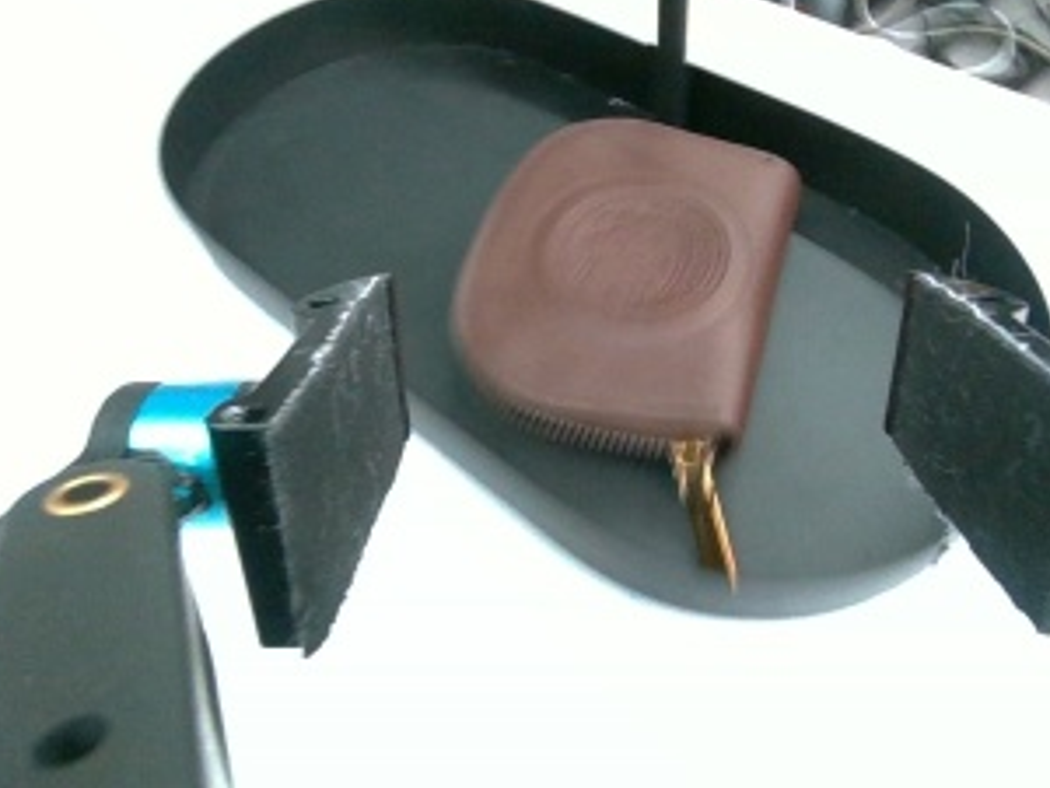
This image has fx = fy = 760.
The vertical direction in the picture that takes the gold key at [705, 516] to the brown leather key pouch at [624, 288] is up.
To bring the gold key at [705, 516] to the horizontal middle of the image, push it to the left.
